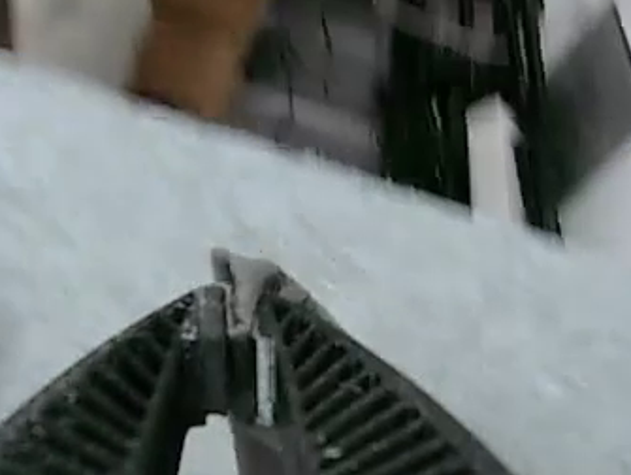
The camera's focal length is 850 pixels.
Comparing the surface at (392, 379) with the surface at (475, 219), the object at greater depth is the surface at (475, 219).
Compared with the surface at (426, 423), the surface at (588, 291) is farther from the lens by 469 millimetres.
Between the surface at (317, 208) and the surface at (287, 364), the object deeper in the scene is the surface at (317, 208).
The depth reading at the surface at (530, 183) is 1347 millimetres.
